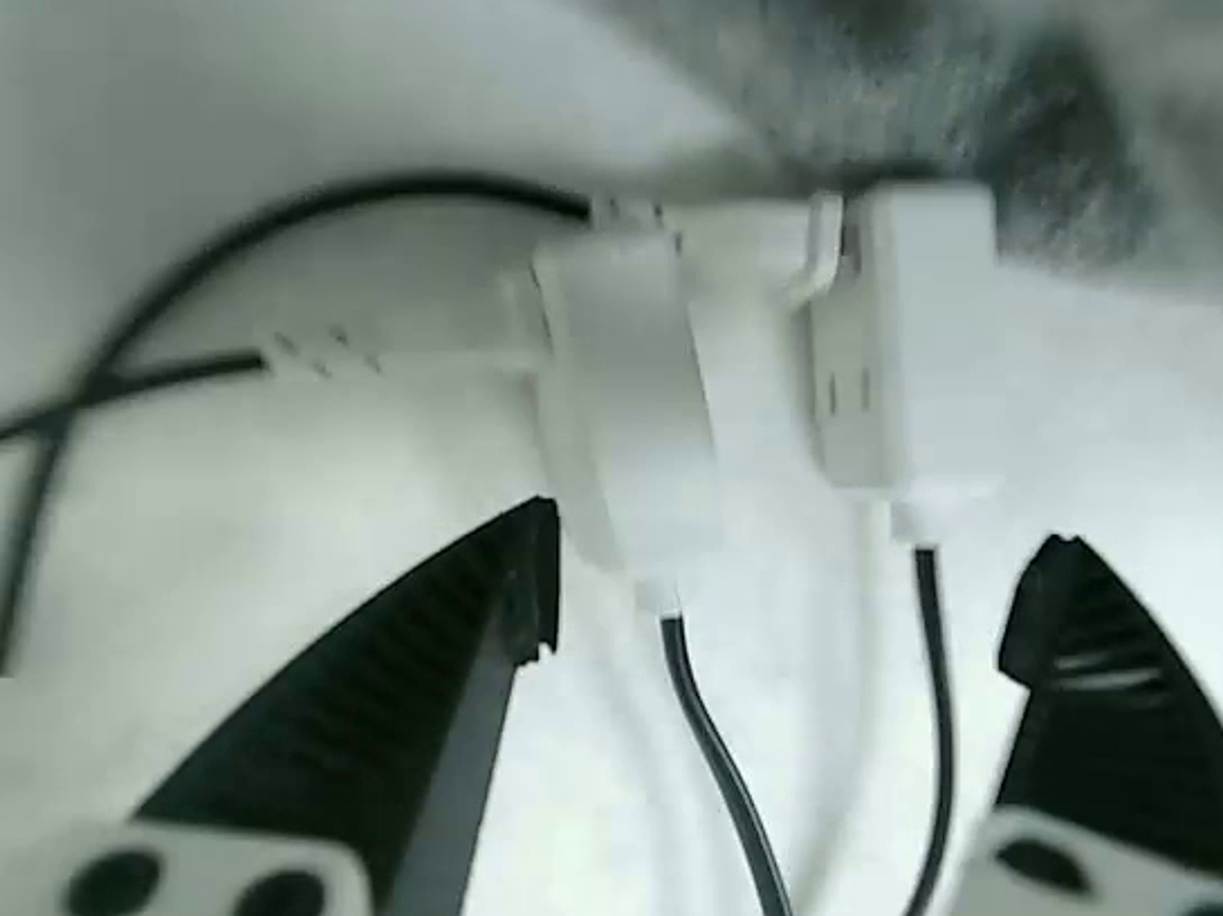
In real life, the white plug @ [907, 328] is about 63 millimetres long.
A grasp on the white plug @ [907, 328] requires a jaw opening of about 32 millimetres.
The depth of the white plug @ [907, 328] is 176 millimetres.
